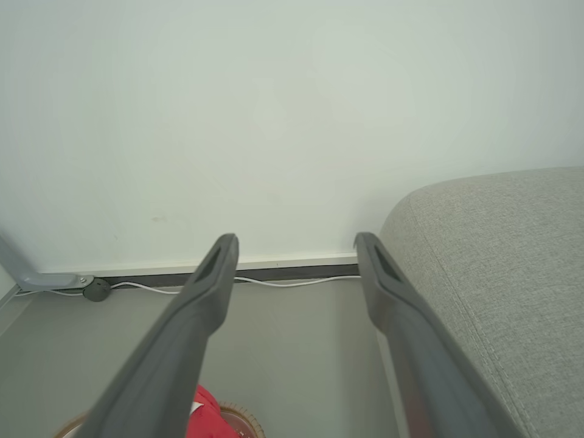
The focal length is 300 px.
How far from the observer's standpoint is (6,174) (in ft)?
1.87

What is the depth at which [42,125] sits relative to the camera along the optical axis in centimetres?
51.8

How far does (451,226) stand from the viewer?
0.32 metres

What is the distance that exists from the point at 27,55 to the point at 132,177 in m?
0.25

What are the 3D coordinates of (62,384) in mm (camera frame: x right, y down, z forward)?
(-431, 312, 543)

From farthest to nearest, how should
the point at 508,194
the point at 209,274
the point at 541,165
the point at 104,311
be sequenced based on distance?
the point at 104,311 > the point at 541,165 > the point at 508,194 > the point at 209,274

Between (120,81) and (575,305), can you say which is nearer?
(575,305)

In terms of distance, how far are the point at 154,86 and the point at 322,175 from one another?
0.32 meters

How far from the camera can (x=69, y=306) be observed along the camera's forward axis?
700 mm

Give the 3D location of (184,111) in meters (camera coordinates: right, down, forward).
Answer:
(-0.181, -0.183, 0.503)

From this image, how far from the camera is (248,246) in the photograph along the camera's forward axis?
2.181ft

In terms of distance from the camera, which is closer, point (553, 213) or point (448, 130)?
point (553, 213)

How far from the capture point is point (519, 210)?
300mm

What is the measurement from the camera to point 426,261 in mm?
307

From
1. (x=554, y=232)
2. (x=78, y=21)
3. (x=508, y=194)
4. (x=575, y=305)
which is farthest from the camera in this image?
(x=78, y=21)

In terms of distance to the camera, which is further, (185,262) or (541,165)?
(185,262)

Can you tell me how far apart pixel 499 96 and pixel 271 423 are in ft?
2.05

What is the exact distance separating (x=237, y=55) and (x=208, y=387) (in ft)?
1.80

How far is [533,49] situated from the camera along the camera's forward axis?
0.43m

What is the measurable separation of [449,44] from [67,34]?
576mm

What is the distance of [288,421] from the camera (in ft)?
1.50

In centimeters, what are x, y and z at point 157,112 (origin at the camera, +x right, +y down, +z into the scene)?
(-23.0, -18.2, 50.6)

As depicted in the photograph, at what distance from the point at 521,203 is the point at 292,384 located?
1.386ft
